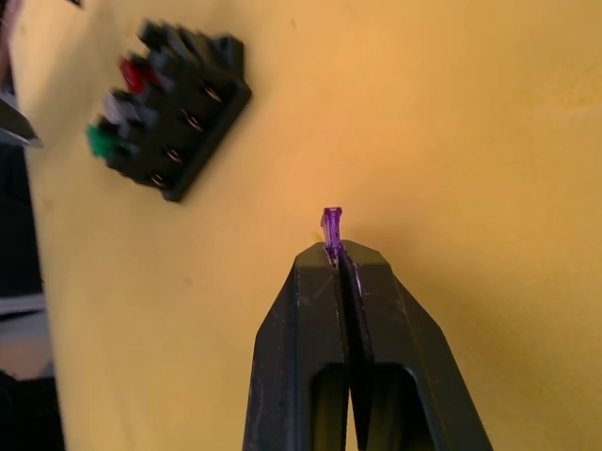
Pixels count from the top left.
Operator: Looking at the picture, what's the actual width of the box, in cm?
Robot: roughly 4.9 cm
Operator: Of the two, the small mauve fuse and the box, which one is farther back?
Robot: the box
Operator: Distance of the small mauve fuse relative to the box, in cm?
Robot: roughly 8.5 cm
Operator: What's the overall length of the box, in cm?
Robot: roughly 7.1 cm
